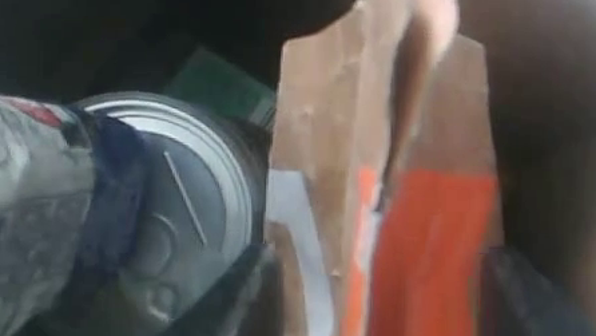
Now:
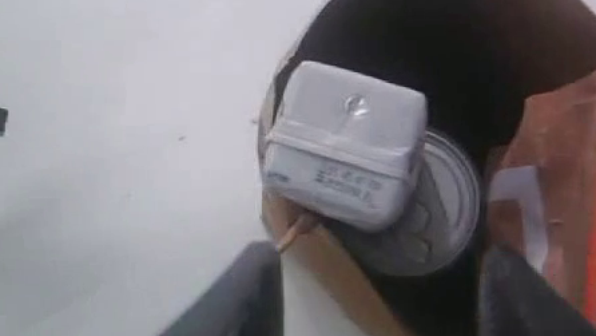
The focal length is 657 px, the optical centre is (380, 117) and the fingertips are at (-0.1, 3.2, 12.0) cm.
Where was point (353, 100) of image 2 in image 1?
out of view
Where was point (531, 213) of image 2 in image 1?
[306, 253]
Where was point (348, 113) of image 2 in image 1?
out of view
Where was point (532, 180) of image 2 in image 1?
[302, 196]
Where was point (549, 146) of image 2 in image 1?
[318, 142]
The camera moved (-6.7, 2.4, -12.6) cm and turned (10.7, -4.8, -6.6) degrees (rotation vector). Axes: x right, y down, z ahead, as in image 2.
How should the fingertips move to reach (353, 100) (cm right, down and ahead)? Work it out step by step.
In image 1: out of view, so can't triangulate
Estimated depth ≈ 22.2 cm
Right of the camera = (x − centre x) × depth ÷ focal length = (353 − 380) × 22.2 ÷ 657 = -0.9 cm
Down from the camera = (y − centre y) × depth ÷ focal length = (100 − 117) × 22.2 ÷ 657 = -0.6 cm
From the fingertips = (right, down, depth) − fingertips = (-0.9, -0.6, 22.2) − (-0.1, 3.2, 12.0) = (-0.8, -3.8, 10.2) cm
Would closing now pinch that exact spot? no
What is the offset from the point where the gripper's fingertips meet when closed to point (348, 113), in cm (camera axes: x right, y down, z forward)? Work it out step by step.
In image 1: out of view, so can't triangulate
Estimated depth ≈ 22.1 cm
Right of the camera = (x − centre x) × depth ÷ focal length = (348 − 380) × 22.1 ÷ 657 = -1.1 cm
Down from the camera = (y − centre y) × depth ÷ focal length = (113 − 117) × 22.1 ÷ 657 = -0.1 cm
From the fingertips = (right, down, depth) − fingertips = (-1.1, -0.1, 22.1) − (-0.1, 3.2, 12.0) = (-1.0, -3.3, 10.1) cm
Would closing now pinch that exact spot? no
